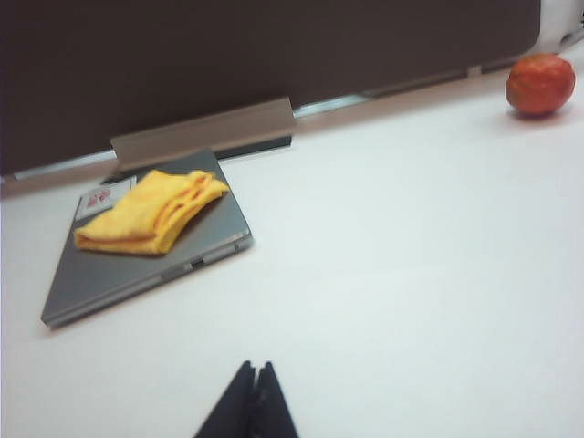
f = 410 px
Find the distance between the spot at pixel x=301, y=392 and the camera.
0.291 m
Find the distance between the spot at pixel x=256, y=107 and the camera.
0.749 m
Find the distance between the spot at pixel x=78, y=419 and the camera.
0.324 m
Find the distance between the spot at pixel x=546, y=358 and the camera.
0.265 m
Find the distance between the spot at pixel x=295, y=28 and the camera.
0.678 m
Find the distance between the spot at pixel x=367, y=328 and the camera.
0.324 m
